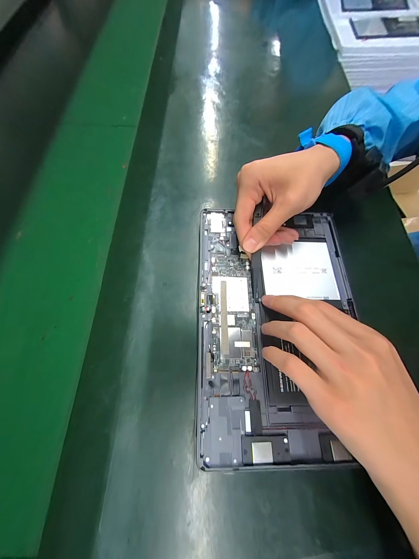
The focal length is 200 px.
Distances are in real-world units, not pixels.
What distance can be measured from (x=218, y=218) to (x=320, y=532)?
303 mm

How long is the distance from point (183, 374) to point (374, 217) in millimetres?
301

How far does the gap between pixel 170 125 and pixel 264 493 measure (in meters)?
0.475

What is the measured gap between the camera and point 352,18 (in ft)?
1.689

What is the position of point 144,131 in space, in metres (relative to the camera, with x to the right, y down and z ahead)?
(-0.101, -0.232, 0.307)

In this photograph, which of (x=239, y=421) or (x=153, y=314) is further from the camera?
(x=153, y=314)

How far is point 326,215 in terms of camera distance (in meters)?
0.251

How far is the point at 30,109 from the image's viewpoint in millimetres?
518

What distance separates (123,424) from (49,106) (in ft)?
2.604

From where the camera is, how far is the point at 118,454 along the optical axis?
0.170m

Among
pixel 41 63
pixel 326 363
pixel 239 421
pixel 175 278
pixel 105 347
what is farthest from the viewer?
pixel 41 63

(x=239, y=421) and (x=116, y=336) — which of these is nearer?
(x=239, y=421)

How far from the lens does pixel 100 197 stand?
272mm

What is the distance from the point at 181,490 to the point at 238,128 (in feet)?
1.522

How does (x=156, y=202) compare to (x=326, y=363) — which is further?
(x=156, y=202)

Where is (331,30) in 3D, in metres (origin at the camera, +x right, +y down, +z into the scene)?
(0.310, -0.631, 0.496)

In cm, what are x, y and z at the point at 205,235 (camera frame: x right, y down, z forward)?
(-0.5, -5.3, 23.5)

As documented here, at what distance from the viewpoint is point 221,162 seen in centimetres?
29.7

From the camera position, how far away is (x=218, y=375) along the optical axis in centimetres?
18.1

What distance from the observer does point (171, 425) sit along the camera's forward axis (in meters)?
0.175

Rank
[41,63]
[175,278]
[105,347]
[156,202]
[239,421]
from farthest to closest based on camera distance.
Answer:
[41,63]
[156,202]
[175,278]
[105,347]
[239,421]

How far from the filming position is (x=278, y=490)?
0.168 metres

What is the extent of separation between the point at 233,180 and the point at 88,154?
9.17 inches
